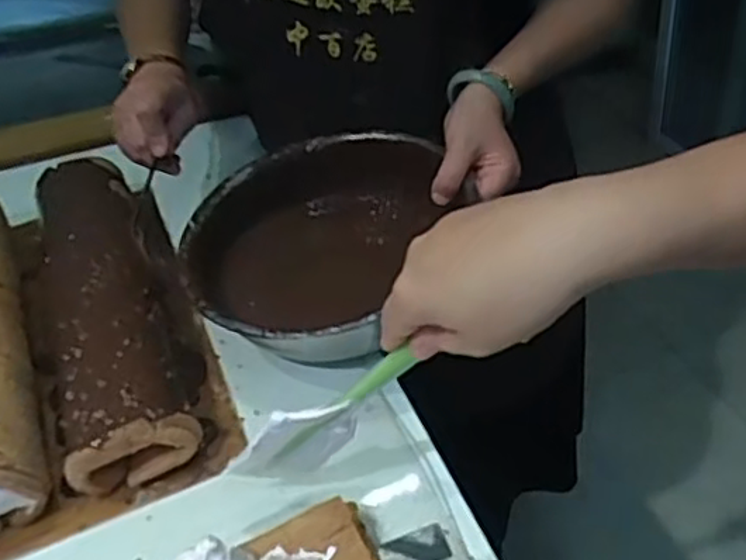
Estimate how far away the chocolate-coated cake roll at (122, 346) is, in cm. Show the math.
Opposite edges: (98, 159), (143, 487)
Actual span ≈ 27.4 cm
Span in pixels = √((143 - 98)² + (487 - 159)²) = 331 px
Focal length ≈ 810 px
Distance = focal length × actual span / span in pixels = 810 × 27.4 / 331 = 67.1 cm
